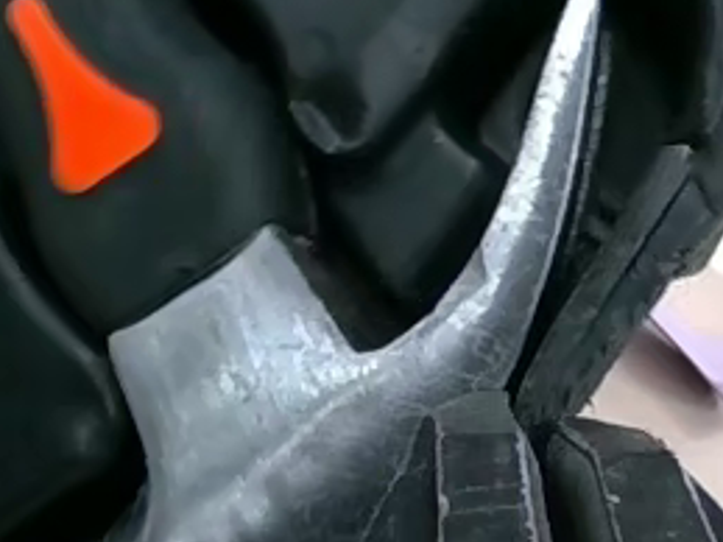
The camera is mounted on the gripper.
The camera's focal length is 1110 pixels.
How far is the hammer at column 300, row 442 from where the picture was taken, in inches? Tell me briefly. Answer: Looks like 4.9 inches.
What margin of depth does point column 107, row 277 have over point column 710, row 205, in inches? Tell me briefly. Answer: It's 1.0 inches deeper.
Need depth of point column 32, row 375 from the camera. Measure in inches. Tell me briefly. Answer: About 5.7 inches from the camera.
